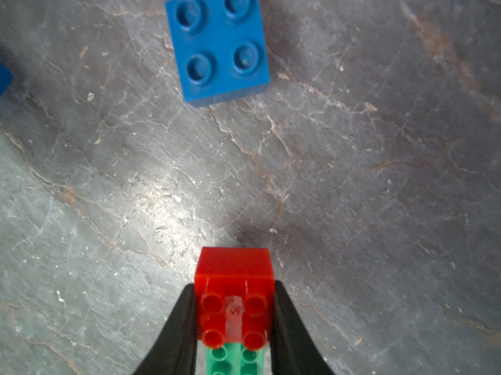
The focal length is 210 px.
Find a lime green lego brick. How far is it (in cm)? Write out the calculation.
Pixel: (230, 360)
Edges: (206, 358), (263, 358)
Apparent span = 263 - 206 = 57 px
Actual span ≈ 3.1 cm
Distance = focal length * actual span / apparent span = 210 * 3.1 / 57 = 11.4 cm
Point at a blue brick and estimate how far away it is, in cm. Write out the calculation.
Pixel: (216, 29)
Edges: (175, 54), (264, 39)
Apparent span = sqrt((264 - 175)^2 + (54 - 39)^2) = 90 px
Actual span ≈ 3.2 cm
Distance = focal length * actual span / apparent span = 210 * 3.2 / 90 = 7.5 cm
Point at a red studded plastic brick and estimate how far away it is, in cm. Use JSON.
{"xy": [235, 272], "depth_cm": 8.5}
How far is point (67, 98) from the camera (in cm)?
11.8
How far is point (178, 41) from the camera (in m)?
0.074
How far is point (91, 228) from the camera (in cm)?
12.9
